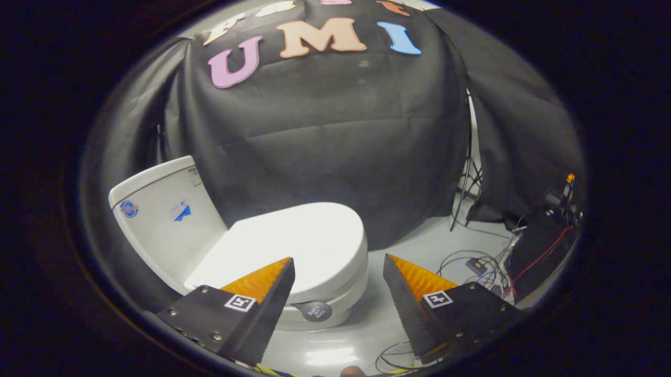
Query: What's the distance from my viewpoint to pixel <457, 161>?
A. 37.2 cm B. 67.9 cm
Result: B. 67.9 cm
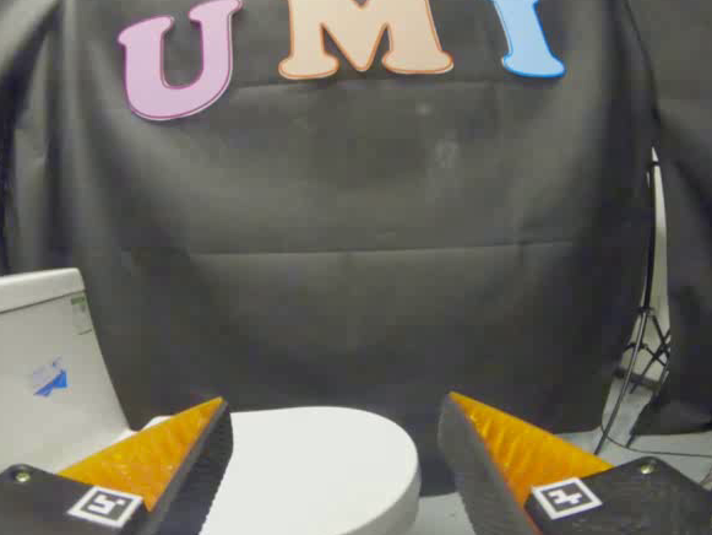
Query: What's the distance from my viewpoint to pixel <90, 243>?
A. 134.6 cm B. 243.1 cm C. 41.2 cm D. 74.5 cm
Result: D. 74.5 cm
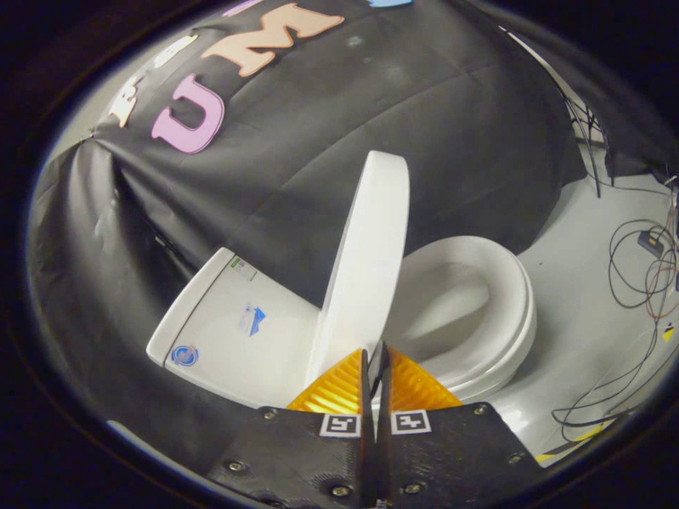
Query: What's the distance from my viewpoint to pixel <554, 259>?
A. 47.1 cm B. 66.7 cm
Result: A. 47.1 cm
